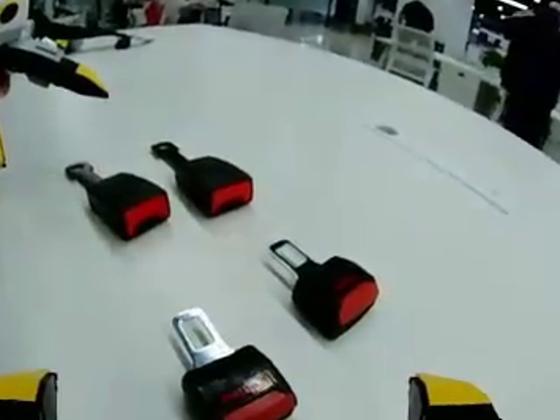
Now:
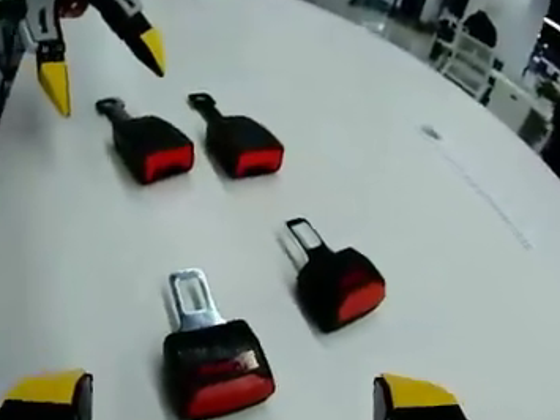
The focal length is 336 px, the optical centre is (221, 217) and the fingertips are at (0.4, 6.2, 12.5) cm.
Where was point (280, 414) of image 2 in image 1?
out of view
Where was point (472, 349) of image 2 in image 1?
[475, 319]
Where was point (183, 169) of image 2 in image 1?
[162, 218]
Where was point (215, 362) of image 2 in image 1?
[234, 389]
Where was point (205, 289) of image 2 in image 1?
[208, 325]
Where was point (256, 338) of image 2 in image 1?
[267, 359]
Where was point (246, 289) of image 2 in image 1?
[246, 317]
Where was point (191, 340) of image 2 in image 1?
[207, 374]
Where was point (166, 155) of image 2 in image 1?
[143, 208]
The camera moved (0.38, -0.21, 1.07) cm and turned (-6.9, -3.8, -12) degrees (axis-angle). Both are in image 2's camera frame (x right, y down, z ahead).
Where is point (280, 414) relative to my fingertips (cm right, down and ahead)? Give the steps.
In image 1: out of view, so can't triangulate
Depth ≈ 16.7 cm
Right of the camera ≈ 3.4 cm
Down from the camera ≈ 11.3 cm
Offset = (right, down, depth) - fingertips = (3.4, 11.3, 16.7) - (0.4, 6.2, 12.5) = (3.0, 5.1, 4.2) cm
Between the fingers? no
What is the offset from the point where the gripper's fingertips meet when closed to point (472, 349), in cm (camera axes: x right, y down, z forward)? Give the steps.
In image 1: (475, 319)
Lens distortion: too large to triangulate
Depth ≈ 21.0 cm
Right of the camera ≈ 21.4 cm
Down from the camera ≈ 11.3 cm
Offset = (right, down, depth) - fingertips = (21.4, 11.3, 21.0) - (0.4, 6.2, 12.5) = (21.0, 5.1, 8.5) cm
Between the fingers? no
